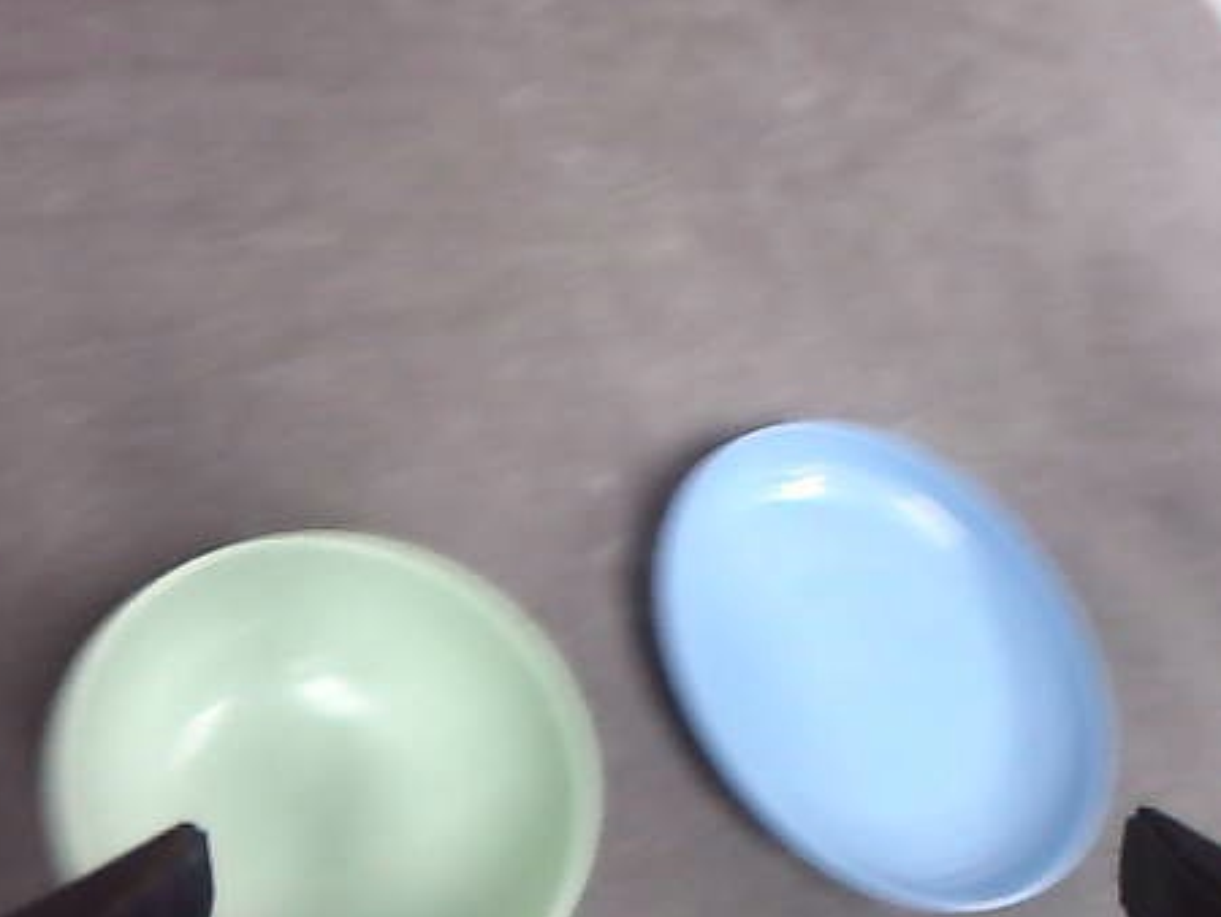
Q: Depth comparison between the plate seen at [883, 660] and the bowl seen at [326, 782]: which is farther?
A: The plate is the farther one.
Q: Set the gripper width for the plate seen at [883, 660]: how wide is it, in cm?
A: Roughly 20.0 cm.
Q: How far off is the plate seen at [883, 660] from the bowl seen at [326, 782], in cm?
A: approx 22.4 cm
